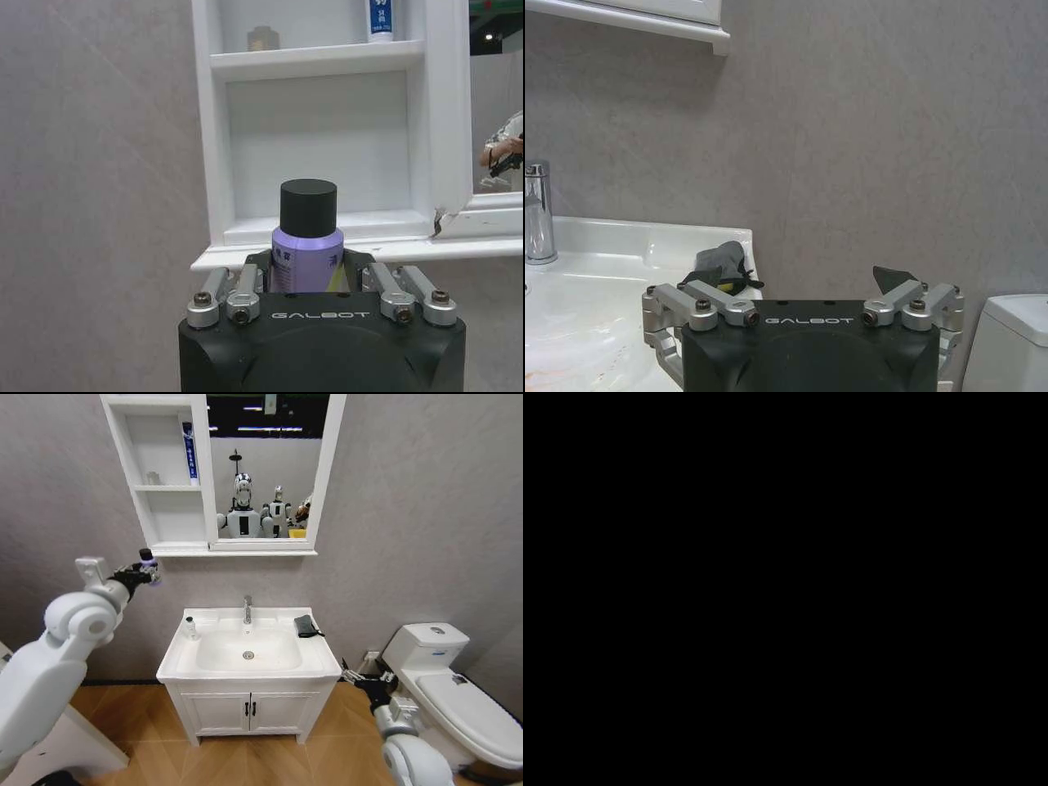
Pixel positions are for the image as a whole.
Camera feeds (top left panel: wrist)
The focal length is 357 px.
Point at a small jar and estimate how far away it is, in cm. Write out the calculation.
Position in the image: (263, 39)
Edges: (247, 38), (279, 38)
Span in pixels = 279 − 247 = 32 px
Physical span ≈ 4.4 cm
Distance = focal length × physical span / span in pixels = 357 × 4.4 / 32 = 49.1 cm
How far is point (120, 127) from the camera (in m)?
0.556
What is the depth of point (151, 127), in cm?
55.3
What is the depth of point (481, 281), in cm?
52.9
